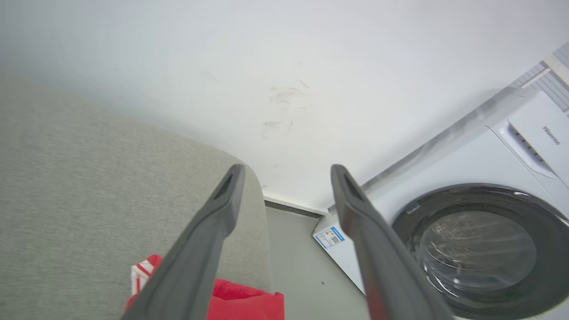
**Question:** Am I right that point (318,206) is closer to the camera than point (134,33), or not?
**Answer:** No

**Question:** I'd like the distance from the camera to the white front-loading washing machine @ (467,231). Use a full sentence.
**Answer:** The white front-loading washing machine @ (467,231) sits 63.4 centimeters from the camera.

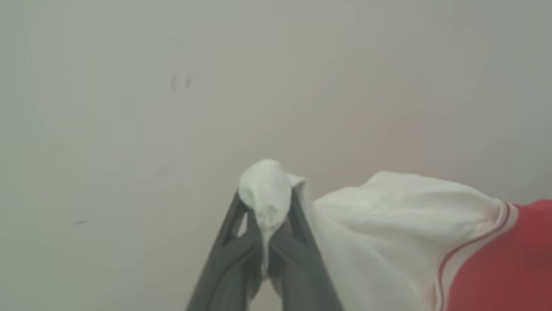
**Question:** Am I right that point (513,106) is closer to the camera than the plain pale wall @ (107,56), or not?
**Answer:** No

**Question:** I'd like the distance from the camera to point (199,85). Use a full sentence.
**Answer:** Point (199,85) sits 31.4 centimeters from the camera.

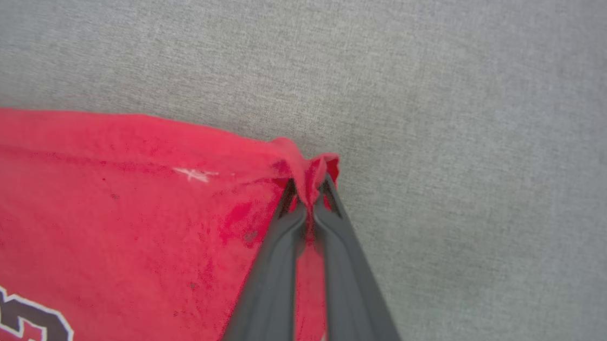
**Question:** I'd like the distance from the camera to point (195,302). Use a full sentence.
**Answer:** Point (195,302) sits 15.5 centimeters from the camera.

